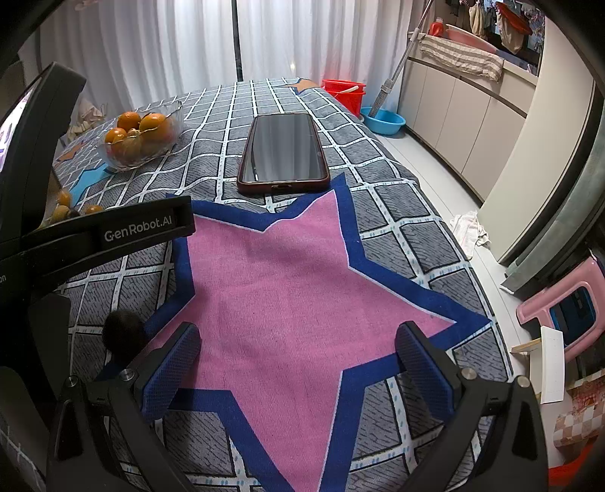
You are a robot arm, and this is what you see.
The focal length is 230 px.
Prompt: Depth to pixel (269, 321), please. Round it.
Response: 12 centimetres or so.

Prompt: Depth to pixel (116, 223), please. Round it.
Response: 7 centimetres or so.

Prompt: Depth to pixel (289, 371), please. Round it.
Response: 10 centimetres or so.

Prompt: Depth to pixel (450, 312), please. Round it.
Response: 11 centimetres or so.

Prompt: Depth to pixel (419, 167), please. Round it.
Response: 119 centimetres or so.

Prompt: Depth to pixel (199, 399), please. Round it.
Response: 9 centimetres or so.

